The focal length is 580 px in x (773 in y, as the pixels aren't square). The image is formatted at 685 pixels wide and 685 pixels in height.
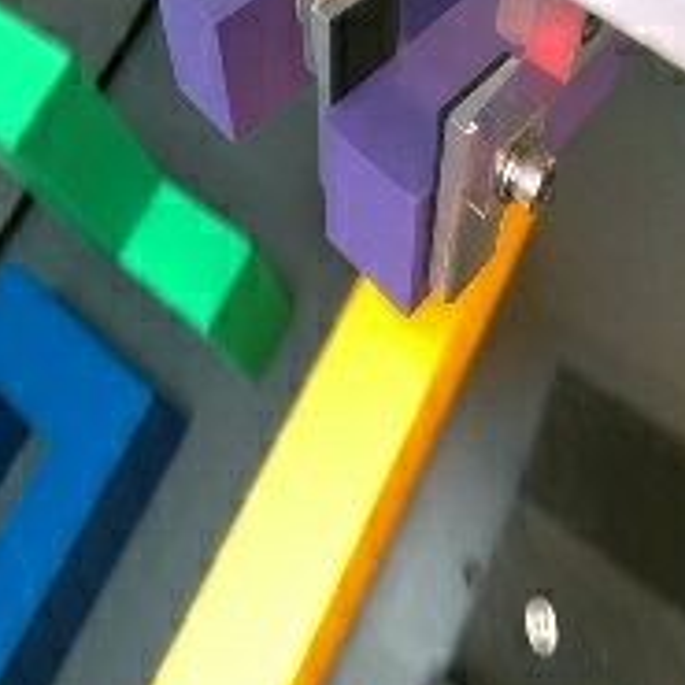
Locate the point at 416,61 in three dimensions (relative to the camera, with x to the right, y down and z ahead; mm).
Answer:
(20, -56, 151)

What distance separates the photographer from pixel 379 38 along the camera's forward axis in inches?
5.77

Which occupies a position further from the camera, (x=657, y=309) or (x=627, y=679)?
(x=657, y=309)

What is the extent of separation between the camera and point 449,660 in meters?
0.195

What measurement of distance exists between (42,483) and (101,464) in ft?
0.084

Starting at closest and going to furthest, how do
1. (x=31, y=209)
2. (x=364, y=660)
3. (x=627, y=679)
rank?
(x=627, y=679) → (x=364, y=660) → (x=31, y=209)

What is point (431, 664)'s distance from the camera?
0.202 metres

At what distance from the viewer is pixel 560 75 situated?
108mm

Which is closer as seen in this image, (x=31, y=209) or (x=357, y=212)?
(x=357, y=212)

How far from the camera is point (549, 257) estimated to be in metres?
0.232

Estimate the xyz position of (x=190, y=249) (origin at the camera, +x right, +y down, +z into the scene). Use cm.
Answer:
(-5.7, -2.6, 22.2)

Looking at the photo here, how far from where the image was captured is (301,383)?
24.5 cm

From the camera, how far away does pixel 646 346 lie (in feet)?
0.696

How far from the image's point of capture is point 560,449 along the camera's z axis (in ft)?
0.615

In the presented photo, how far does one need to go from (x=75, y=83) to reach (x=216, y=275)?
6.6 cm

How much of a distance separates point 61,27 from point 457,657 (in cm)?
30.4

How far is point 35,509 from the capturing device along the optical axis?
8.88 inches

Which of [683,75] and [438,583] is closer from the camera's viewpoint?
[438,583]

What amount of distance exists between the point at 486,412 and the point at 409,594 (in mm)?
58

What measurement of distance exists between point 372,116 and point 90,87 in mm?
109

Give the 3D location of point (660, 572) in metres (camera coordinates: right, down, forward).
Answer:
(0.101, 0.055, 0.179)

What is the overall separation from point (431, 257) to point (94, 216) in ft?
0.451

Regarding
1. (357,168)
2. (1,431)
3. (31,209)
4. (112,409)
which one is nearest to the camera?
(357,168)
